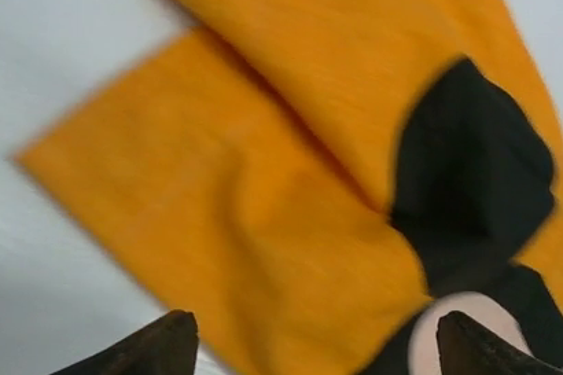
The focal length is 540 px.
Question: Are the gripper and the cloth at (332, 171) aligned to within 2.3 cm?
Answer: no

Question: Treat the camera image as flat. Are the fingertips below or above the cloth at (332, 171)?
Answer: below

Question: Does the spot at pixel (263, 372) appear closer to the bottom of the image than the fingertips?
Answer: yes

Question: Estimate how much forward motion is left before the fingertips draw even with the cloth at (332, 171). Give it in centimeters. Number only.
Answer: 10.9

